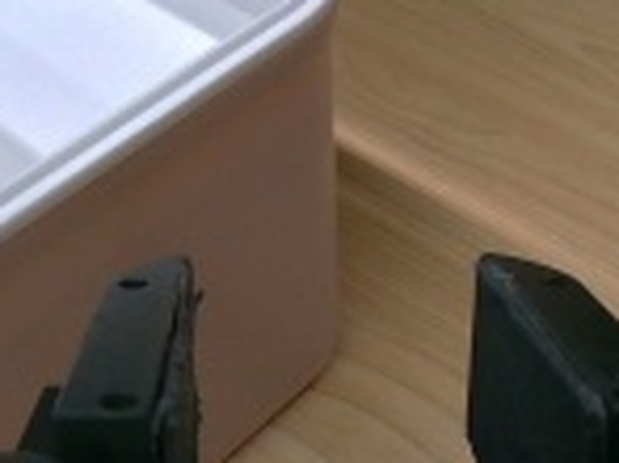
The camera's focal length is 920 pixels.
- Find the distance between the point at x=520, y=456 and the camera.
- 90 mm
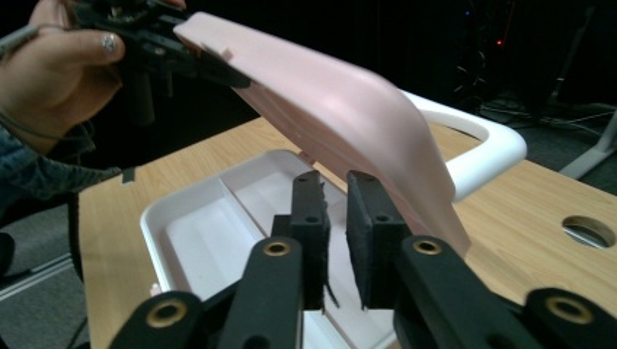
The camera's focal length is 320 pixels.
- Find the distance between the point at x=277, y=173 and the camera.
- 340 mm
